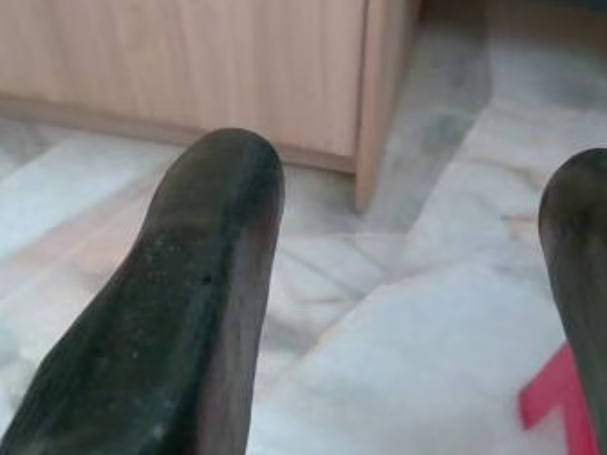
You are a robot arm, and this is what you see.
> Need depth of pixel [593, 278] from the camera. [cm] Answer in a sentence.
In this image, the depth of pixel [593, 278] is roughly 8.7 centimeters.
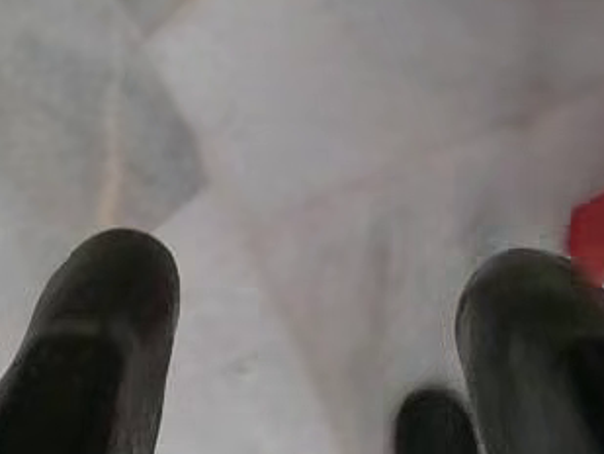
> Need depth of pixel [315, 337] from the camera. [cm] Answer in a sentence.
In this image, the depth of pixel [315, 337] is roughly 63.8 centimeters.
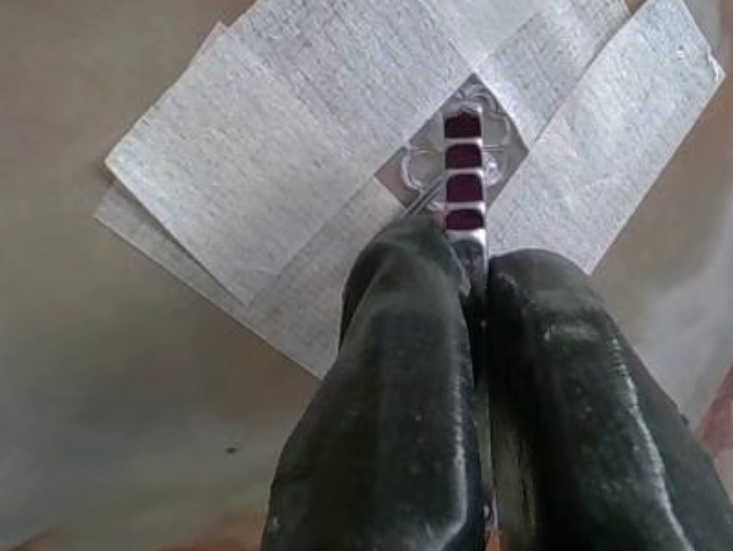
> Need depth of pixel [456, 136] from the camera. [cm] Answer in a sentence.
In this image, the depth of pixel [456, 136] is roughly 12.1 centimeters.
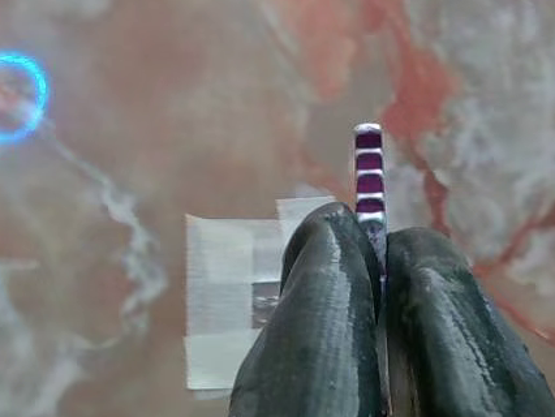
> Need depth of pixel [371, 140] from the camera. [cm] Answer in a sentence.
In this image, the depth of pixel [371, 140] is roughly 10.6 centimeters.
